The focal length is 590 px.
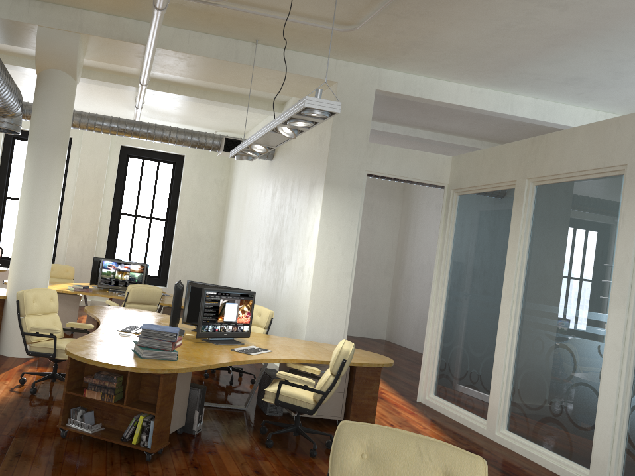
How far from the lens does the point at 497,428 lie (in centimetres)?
701

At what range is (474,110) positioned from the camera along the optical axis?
885 centimetres

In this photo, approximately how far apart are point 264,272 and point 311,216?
2.27 metres

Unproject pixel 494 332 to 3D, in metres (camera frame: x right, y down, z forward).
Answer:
(2.03, 1.11, 7.39)

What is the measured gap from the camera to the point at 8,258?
1298 cm

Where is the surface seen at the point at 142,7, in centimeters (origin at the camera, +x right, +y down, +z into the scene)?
(-207, -275, 675)

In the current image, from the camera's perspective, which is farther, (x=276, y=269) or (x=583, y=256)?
(x=276, y=269)

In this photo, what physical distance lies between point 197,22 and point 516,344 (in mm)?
5270

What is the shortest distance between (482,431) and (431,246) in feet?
24.9

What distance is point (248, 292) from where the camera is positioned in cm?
628

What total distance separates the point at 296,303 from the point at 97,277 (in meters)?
3.94

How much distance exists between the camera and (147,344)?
461 cm

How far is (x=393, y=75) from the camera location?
27.3ft

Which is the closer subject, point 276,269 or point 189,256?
point 276,269

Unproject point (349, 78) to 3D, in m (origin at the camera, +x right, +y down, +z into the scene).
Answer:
(0.41, -2.14, 8.10)

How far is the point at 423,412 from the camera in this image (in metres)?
7.84

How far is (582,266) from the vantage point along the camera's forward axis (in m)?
6.33

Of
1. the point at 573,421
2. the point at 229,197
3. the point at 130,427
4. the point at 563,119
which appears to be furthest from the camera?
the point at 229,197

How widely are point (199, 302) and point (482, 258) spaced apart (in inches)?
141

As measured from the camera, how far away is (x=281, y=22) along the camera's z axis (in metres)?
6.94

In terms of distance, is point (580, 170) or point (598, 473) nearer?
point (598, 473)

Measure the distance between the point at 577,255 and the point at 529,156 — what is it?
1.32m

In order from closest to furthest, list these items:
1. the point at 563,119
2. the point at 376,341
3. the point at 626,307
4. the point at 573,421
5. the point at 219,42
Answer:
the point at 626,307 < the point at 573,421 < the point at 219,42 < the point at 563,119 < the point at 376,341
